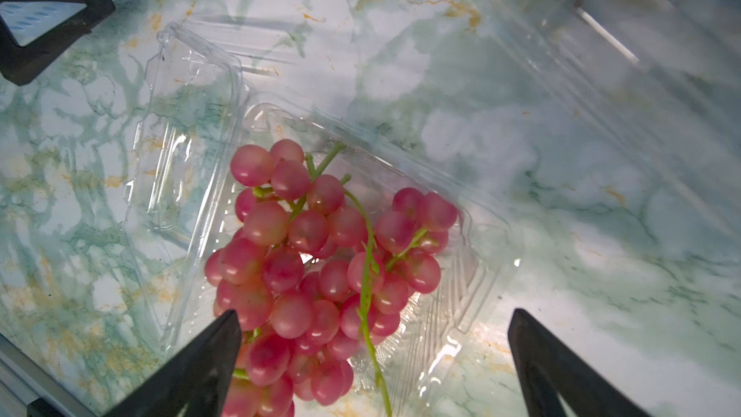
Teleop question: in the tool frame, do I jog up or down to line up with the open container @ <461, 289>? Move the gripper down.
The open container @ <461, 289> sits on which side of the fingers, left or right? Right, as far as I can tell.
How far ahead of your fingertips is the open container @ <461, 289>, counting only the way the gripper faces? 4.8 centimetres along the approach axis.
